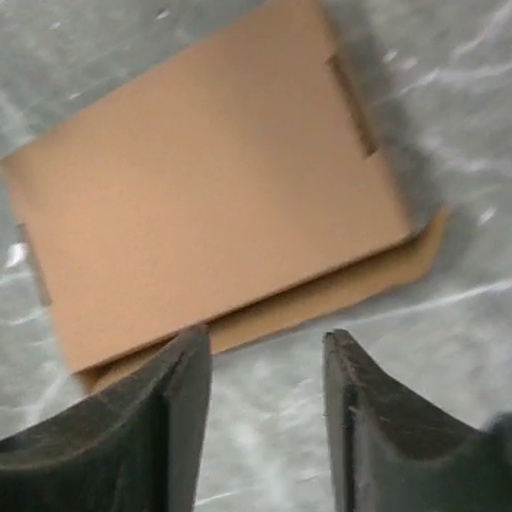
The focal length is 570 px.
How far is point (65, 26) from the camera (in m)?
0.349
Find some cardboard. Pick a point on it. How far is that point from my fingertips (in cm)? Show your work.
Where the fingertips would meet: at (277, 333), depth ≈ 14.9 cm
Cardboard: at (225, 182), depth ≈ 28.1 cm
Ahead = object depth − fingertip depth = 28.1 − 14.9 = 13.2 cm
Right of the fingertips ≈ -2.8 cm
Down from the fingertips ≈ -5.9 cm
Distance = √(ahead² + right² + down²) = √(13.2² + (-2.8)² + (-5.9)²) = 14.7 cm
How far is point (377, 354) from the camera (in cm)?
29.2
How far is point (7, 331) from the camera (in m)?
0.368
